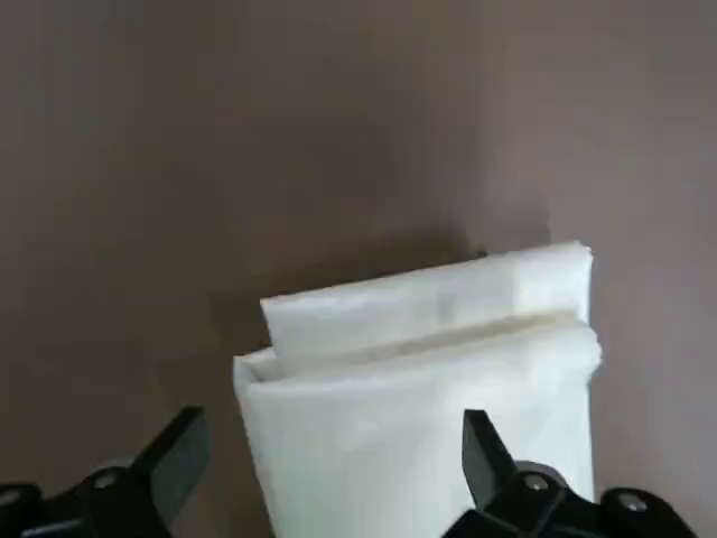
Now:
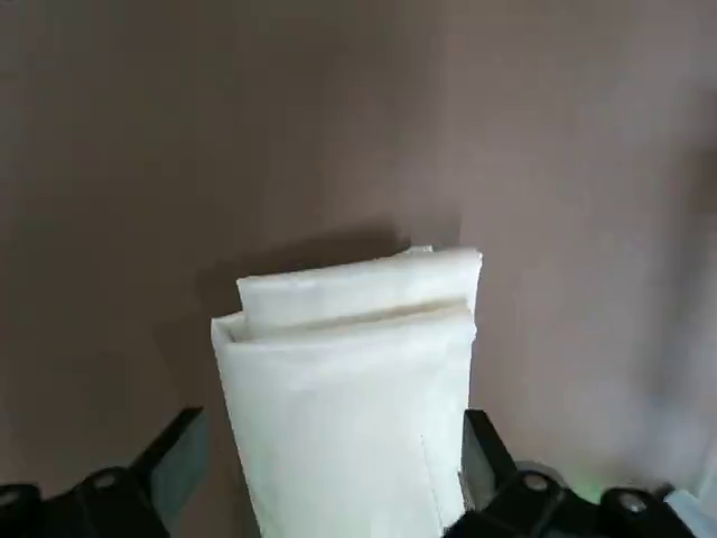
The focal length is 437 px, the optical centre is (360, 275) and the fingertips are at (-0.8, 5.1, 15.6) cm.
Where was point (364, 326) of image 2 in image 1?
[438, 354]
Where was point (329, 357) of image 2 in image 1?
[393, 399]
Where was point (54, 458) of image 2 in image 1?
out of view
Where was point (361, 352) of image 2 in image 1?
[435, 389]
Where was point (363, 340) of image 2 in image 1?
[437, 372]
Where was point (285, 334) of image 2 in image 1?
[329, 368]
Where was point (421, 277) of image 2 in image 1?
[511, 284]
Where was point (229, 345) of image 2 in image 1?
[255, 387]
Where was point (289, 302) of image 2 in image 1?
[334, 325]
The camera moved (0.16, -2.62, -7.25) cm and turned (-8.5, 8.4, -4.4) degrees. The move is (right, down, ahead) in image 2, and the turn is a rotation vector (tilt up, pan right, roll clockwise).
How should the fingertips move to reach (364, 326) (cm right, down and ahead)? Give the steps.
Match in image 1: (438, 354)
Lens distortion: small
With the camera's turn undone = (438, 354) rotated by (8.5, -8.4, 4.4) degrees = (369, 291)
Disparity in y = 291 - 326 = -35 px
Pixels from centre = 291 - 275 = 16 px
Depth = (focal length * move down - pixels from centre * move ahead) / disparity = (437 * (-2.62) - 16 * (-7.25)) / (-35) = (-1144.94 - (-116)) / (-35) = -1028.94 / (-35) = 29.4 cm
Right of the camera = (x - centre x) * depth / focal length = (364 - 360) * 29.4 / 437 = 0.3 cm
Down from the camera = (y - centre y) * depth / focal length = (326 - 275) * 29.4 / 437 = 3.4 cm
Offset = (right, down, depth) - fingertips = (0.3, 3.4, 29.4) - (-0.8, 5.1, 15.6) = (1.1, -1.7, 13.8) cm
Is that point where the fingertips would close? no
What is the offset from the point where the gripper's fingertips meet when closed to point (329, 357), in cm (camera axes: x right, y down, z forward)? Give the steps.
Match in image 1: (393, 399)
Lens distortion: small
With the camera's turn undone = (393, 399) rotated by (8.5, -8.4, 4.4) degrees = (322, 331)
Disparity in y = 331 - 357 = -26 px
Pixels from centre = 331 - 275 = 56 px
Depth = (focal length * move down - pixels from centre * move ahead) / disparity = (437 * (-2.62) - 56 * (-7.25)) / (-26) = (-1144.94 - (-406)) / (-26) = -738.94 / (-26) = 28.4 cm
Right of the camera = (x - centre x) * depth / focal length = (329 - 360) * 28.4 / 437 = -2.0 cm
Down from the camera = (y - centre y) * depth / focal length = (357 - 275) * 28.4 / 437 = 5.3 cm
Offset = (right, down, depth) - fingertips = (-2.0, 5.3, 28.4) - (-0.8, 5.1, 15.6) = (-1.2, 0.2, 12.8) cm
Is that point where the fingertips would close? no
